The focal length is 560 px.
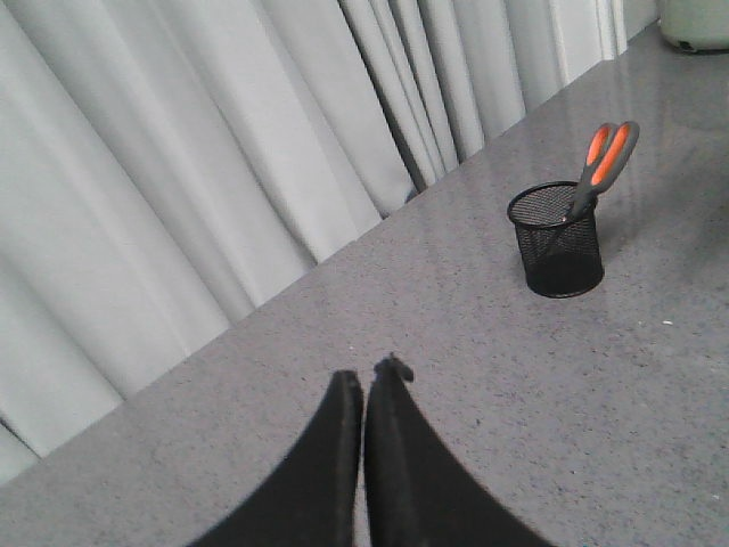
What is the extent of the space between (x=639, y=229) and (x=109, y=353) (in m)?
0.649

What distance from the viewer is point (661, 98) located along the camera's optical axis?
0.922 m

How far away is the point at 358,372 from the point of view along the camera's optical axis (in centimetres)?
61.1

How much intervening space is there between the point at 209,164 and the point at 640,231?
1.701 ft

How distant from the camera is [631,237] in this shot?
25.74 inches

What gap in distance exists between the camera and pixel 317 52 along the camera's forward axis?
0.777m

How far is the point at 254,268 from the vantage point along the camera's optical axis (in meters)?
0.762

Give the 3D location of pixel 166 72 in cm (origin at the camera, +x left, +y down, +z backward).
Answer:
(22.3, -20.1, -63.7)

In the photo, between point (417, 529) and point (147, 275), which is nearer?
point (417, 529)

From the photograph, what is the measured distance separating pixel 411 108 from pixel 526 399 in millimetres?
527

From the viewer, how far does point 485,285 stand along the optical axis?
66.5 centimetres

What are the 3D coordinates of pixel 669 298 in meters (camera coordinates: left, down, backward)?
(-0.298, 0.046, -0.557)

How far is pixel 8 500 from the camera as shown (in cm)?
61.1

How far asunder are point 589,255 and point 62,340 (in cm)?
58.4

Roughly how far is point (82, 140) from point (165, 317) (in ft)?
0.748

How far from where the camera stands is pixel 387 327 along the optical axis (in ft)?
2.159

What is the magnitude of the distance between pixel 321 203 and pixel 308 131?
106 millimetres

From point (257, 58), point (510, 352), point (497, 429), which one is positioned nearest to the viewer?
point (497, 429)

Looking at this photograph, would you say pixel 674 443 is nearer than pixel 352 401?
No

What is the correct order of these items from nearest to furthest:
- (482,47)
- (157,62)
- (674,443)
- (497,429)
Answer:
(674,443) < (497,429) < (157,62) < (482,47)

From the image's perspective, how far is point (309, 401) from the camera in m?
0.597

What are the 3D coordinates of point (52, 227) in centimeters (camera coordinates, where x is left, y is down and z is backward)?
(33.5, -2.5, -60.8)

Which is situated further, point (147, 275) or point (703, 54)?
point (703, 54)
